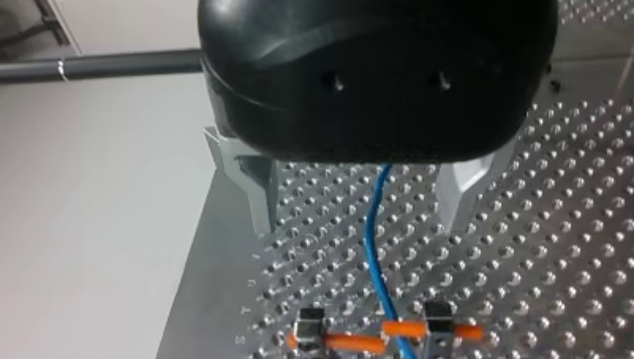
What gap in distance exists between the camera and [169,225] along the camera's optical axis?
1.347 metres

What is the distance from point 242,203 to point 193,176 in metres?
1.157

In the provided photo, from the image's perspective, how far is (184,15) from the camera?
1751 millimetres

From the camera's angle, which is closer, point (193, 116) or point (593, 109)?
point (593, 109)

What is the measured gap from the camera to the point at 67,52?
2051 mm

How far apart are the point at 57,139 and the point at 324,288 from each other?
1657mm

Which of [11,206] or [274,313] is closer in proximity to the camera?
[274,313]

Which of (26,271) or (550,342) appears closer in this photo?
(550,342)

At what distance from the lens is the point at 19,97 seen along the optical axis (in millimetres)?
1904

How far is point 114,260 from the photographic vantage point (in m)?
1.280

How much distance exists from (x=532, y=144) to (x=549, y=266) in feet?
0.378

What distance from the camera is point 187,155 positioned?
1544 mm

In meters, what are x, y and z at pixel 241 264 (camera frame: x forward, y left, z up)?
(0.322, 0.051, -0.057)

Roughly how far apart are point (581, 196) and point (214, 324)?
10.14 inches

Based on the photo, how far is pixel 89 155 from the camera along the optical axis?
1598mm

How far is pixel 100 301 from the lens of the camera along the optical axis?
1.190 m

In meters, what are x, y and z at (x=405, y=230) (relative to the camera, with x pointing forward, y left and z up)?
(0.329, -0.061, -0.035)
